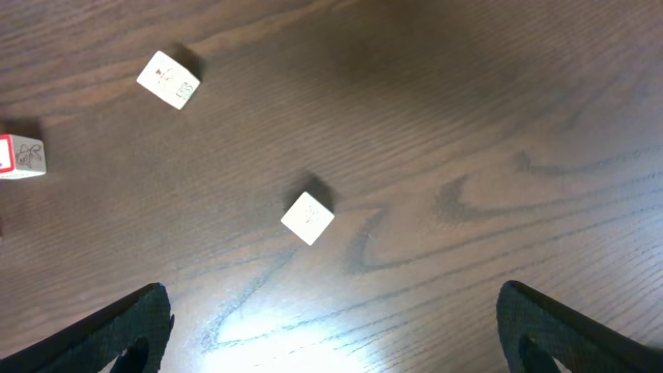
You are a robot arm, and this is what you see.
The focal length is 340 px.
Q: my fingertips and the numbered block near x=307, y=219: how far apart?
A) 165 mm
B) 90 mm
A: A)
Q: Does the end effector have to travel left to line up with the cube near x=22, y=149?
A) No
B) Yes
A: B)
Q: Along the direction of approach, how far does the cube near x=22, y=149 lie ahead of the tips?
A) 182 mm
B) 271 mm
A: A)
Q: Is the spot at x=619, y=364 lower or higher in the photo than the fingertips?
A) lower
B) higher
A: A)
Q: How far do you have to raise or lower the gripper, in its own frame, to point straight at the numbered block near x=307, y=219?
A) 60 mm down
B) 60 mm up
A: A)
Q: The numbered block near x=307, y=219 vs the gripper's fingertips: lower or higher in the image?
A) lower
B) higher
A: B)
